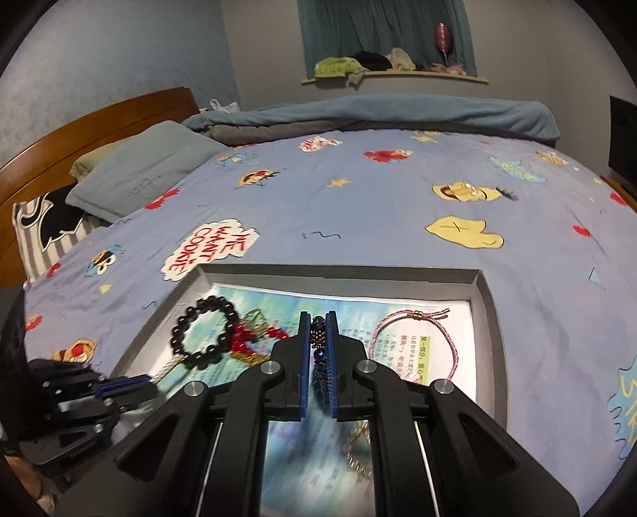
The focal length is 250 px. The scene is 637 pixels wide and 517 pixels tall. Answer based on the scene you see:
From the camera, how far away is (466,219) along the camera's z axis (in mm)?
283

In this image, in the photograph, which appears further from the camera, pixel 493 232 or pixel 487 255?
pixel 493 232

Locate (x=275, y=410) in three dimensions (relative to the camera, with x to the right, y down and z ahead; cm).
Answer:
(-1.1, 4.3, 6.1)

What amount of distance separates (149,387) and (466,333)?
25.6 centimetres

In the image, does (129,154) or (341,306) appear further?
(129,154)

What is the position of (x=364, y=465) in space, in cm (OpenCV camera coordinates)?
(2.9, 12.2, 10.6)

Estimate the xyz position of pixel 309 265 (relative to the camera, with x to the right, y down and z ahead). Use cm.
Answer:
(-0.5, 0.4, 21.8)

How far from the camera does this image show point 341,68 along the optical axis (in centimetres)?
155.0

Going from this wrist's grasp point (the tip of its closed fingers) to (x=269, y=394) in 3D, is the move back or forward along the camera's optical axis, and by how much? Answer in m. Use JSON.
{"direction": "back", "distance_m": 0.063}

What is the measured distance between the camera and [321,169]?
55.6 centimetres

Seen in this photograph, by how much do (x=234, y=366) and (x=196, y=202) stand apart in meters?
0.481

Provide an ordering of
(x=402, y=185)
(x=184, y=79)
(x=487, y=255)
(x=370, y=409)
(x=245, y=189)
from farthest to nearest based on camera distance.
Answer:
(x=184, y=79) > (x=245, y=189) > (x=402, y=185) > (x=487, y=255) > (x=370, y=409)

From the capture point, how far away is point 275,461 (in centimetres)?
11.7

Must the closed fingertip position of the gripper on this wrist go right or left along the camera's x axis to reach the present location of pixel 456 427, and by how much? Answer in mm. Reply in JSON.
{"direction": "right", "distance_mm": 35}

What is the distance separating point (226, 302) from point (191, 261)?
0.450 feet

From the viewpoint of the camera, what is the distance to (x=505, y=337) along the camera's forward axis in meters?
0.144

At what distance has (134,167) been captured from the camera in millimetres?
692

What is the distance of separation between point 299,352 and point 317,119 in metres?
1.040

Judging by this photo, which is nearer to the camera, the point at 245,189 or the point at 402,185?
the point at 402,185

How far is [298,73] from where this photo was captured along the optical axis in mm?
1700

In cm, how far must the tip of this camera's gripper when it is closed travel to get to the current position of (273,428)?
8.5

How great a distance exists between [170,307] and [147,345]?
0.175ft

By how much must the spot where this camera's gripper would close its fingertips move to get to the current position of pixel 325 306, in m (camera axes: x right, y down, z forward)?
(0.008, 0.004, 0.088)

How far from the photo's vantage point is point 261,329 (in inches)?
8.34

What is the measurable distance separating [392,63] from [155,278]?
234.4cm

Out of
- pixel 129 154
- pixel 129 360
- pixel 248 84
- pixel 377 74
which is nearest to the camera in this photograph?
pixel 129 360

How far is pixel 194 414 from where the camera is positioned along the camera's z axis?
0.050m
